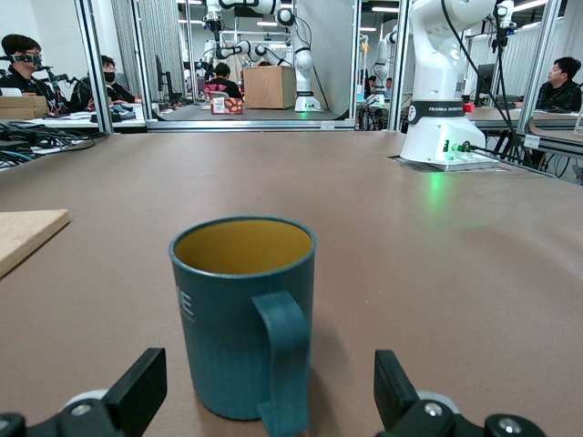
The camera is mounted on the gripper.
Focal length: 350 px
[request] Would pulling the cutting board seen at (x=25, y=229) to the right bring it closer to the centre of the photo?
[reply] Yes.
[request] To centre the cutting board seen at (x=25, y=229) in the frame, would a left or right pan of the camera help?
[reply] Left.
